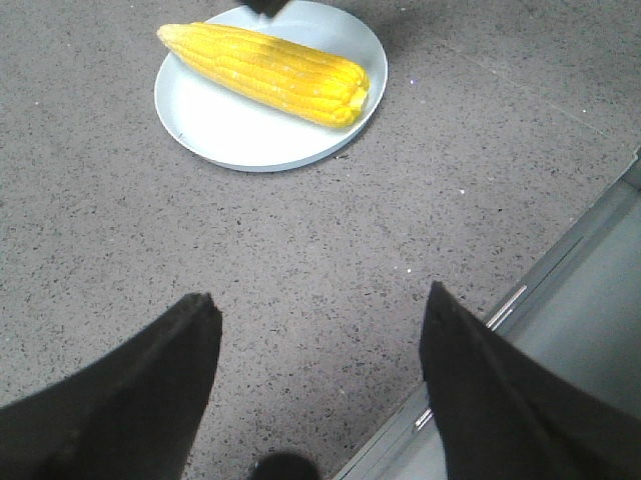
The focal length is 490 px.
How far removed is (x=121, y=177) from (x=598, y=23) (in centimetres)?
40.6

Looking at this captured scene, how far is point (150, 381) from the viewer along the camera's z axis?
8.4 centimetres

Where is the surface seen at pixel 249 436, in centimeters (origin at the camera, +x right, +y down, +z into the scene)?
(-3.9, 11.8, 26.7)

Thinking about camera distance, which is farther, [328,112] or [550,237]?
[328,112]

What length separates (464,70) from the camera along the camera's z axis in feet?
1.308

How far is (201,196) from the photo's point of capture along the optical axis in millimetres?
355

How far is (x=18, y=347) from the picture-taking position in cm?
30.6

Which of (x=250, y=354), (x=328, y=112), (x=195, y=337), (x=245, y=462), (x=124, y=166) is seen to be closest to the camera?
(x=195, y=337)

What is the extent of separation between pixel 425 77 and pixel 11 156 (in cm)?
33.6

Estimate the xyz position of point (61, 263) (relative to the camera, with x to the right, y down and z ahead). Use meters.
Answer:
(-0.176, 0.031, 0.335)

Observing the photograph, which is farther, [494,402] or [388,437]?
[388,437]

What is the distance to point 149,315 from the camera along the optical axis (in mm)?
310

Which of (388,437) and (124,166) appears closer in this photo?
(388,437)

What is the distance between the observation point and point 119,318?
31.0cm

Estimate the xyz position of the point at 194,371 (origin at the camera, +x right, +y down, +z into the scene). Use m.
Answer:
(-0.027, 0.032, 0.104)

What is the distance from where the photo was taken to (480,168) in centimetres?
34.6

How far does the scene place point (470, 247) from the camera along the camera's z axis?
315mm

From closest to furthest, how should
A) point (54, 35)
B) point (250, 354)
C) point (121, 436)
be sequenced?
point (121, 436), point (250, 354), point (54, 35)

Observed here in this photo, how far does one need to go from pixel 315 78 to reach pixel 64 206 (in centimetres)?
20.5

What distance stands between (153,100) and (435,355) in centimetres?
36.6

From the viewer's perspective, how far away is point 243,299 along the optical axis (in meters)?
0.309

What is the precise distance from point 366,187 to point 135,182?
17.1 centimetres

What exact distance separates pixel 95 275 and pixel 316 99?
191mm
